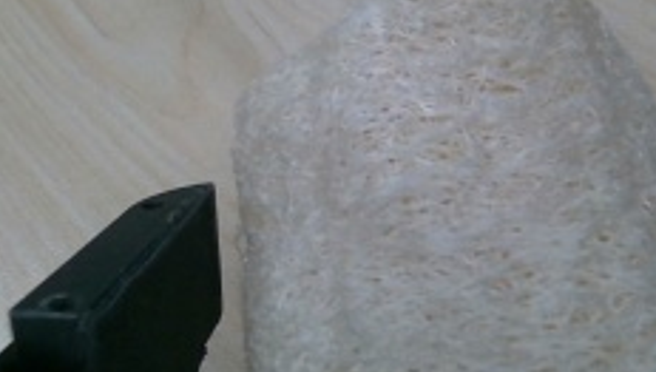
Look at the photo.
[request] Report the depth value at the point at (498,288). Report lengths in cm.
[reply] 6.2 cm
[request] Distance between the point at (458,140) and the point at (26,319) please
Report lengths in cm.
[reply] 4.8 cm
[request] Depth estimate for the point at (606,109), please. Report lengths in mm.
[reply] 68 mm
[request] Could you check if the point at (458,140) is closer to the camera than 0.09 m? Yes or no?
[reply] yes
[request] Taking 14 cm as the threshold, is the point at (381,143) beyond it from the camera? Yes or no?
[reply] no
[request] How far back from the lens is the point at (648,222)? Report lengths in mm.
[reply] 63 mm
